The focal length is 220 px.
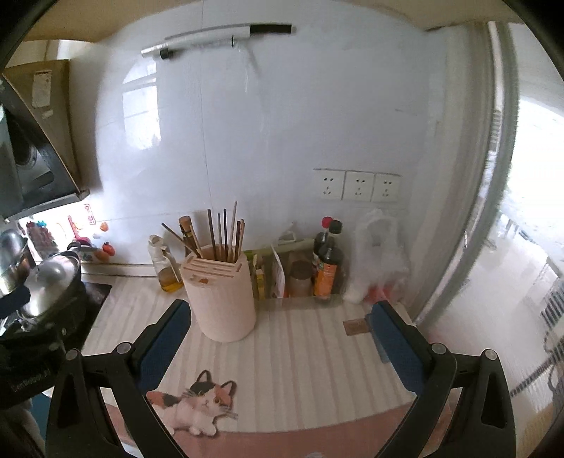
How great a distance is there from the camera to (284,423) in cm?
28.4

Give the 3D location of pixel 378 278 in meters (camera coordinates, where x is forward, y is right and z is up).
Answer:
(0.473, 0.223, -0.096)

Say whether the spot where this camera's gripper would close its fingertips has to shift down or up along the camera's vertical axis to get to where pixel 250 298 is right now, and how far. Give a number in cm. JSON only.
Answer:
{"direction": "down", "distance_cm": 8.6}

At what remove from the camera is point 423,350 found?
62 mm

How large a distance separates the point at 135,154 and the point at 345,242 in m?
0.53

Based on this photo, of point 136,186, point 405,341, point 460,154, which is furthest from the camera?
point 136,186

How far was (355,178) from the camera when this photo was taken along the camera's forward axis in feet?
1.58

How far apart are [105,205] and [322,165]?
587 mm

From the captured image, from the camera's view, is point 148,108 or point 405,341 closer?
point 405,341

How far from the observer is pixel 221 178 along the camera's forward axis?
459 millimetres

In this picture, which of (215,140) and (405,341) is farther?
(215,140)

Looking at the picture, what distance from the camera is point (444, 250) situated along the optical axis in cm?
44.2

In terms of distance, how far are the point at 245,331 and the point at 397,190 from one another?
51.0 centimetres

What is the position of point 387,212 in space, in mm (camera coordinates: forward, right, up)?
(541, 282, 70)

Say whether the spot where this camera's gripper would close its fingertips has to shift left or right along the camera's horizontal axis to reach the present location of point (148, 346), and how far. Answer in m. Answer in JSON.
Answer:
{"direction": "left", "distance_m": 0.053}

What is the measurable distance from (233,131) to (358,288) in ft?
1.46

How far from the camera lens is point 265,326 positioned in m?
0.47

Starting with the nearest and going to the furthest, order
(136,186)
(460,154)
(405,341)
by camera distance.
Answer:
(405,341) < (460,154) < (136,186)

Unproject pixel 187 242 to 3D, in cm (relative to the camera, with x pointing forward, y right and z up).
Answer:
(48.7, -23.4, -1.2)

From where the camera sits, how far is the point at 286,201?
1.655 feet

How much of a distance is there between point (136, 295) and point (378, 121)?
784 mm

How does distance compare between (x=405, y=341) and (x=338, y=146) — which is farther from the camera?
(x=338, y=146)

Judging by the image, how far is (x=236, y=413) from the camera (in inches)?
11.67

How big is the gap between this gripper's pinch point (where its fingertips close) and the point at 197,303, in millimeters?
305

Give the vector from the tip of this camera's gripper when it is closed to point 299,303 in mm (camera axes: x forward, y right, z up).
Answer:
(388, 37, -124)

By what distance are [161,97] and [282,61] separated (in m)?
0.26

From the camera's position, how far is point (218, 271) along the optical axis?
1.234ft
